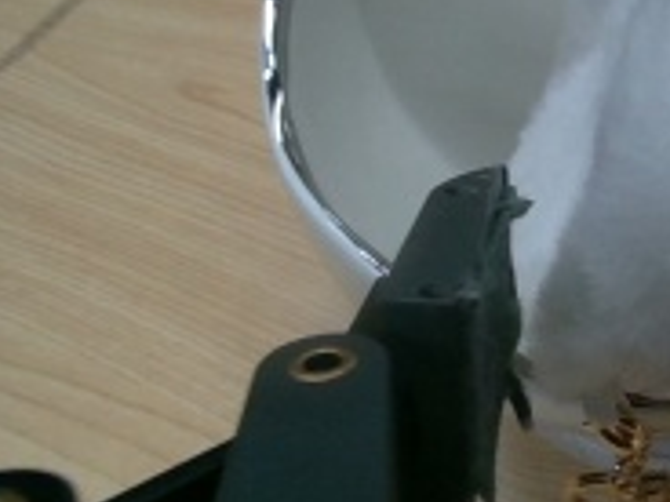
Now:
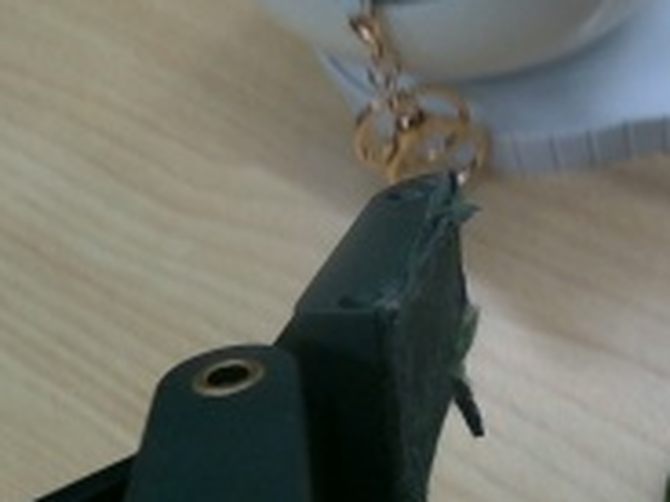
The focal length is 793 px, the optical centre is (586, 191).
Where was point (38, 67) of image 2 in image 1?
[91, 371]
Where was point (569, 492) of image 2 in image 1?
out of view
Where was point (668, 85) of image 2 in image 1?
out of view
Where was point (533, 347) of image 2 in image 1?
out of view
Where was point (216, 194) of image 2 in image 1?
out of view
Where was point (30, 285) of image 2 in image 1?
out of view
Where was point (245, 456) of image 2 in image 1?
on the gripper
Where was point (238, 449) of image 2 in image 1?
on the gripper
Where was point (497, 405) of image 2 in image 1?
out of view
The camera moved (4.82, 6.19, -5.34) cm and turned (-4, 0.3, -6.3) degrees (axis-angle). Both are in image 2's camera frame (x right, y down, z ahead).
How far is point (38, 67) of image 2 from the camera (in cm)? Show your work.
Same point in image 1: (91, 371)
Lens distortion: small
Corrected for the turn = (91, 371) rotated by (4, -0.3, 6.3) degrees = (77, 259)
Parallax in y = 259 - 67 = 192 px
Pixels from centre = 259 - 191 = 68 px
Depth = (focal length × move down - pixels from centre × move ahead) / parallax = (793 × 6.19 - 68 × (-5.34)) / 192 = (4908.67 - (-363.12)) / 192 = 5271.79 / 192 = 27.5 cm
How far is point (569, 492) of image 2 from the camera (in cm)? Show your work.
Same point in image 1: out of view, so can't triangulate
Depth ≈ 17.5 cm
